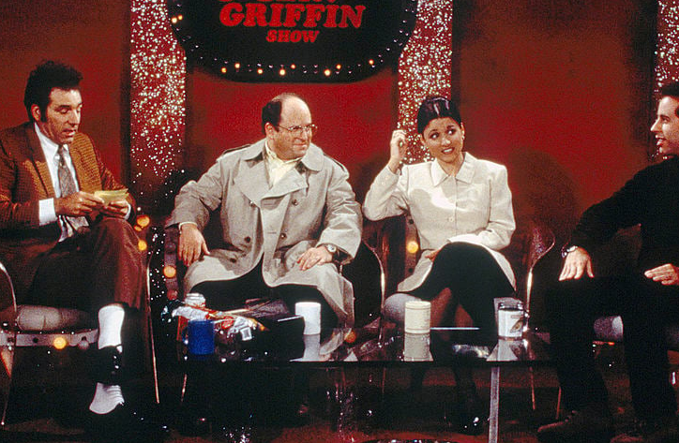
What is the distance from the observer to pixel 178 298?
3490 millimetres

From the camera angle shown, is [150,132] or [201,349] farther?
[150,132]

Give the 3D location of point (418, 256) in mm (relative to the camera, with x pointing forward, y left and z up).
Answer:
(3648, -419, -184)

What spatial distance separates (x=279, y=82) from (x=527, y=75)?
135 cm

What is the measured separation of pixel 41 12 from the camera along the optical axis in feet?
12.2

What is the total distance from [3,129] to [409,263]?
2.20m

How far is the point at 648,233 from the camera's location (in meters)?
3.21

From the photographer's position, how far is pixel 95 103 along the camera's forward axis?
12.3ft

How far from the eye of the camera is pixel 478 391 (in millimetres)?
3534

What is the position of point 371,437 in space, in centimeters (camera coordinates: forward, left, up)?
(289, -14, -91)

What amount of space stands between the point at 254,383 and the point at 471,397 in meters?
1.06

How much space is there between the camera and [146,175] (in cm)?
373

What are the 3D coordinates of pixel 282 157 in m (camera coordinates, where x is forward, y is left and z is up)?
(3.71, 0.30, 0.34)

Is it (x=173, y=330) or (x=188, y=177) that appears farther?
(x=188, y=177)

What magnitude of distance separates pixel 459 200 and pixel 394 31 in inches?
38.5

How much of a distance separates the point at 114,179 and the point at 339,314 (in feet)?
4.62

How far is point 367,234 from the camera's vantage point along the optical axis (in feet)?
12.0

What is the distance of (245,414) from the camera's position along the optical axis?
3.17 meters

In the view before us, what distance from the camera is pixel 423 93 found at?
3766 mm

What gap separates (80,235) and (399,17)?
78.4 inches
